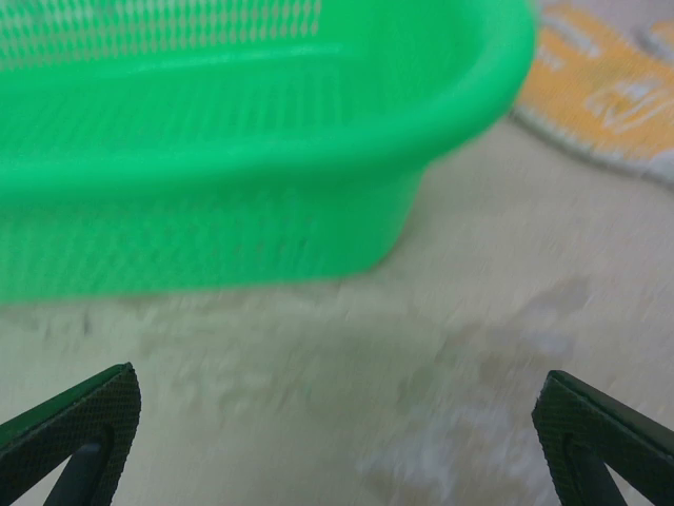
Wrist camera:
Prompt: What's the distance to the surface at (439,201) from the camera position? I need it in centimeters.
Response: 20.1 cm

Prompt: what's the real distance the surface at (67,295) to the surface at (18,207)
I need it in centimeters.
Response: 9.2 cm

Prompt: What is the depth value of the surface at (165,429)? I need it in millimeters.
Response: 147 mm

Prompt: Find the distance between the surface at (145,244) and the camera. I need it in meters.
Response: 0.132 m

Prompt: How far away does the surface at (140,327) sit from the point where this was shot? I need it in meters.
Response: 0.174 m

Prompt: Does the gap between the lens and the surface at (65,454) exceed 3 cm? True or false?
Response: True

